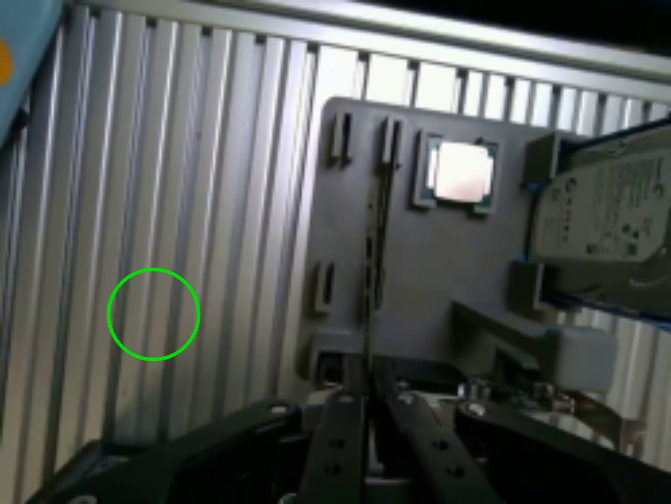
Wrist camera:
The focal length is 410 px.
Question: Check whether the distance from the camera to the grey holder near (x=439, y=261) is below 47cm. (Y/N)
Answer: Y.

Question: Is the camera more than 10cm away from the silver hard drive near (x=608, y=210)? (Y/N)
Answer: Y.

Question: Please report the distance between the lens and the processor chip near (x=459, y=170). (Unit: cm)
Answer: Around 30.4cm.

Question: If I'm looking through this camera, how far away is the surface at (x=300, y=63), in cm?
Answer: Around 31.3cm.

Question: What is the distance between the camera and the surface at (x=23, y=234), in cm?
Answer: Around 30.0cm.

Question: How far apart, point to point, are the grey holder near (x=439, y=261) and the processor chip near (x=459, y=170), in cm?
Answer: Around 7.1cm.

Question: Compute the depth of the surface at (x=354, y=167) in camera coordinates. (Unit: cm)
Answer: Around 31.3cm.

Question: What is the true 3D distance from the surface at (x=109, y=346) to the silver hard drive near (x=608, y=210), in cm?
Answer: Around 35.3cm.

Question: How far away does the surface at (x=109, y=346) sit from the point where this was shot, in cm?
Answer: Around 30.9cm.

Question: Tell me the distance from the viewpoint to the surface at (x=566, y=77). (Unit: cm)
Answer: Around 33.0cm.

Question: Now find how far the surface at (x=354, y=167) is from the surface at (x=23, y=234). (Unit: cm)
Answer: Around 25.0cm.

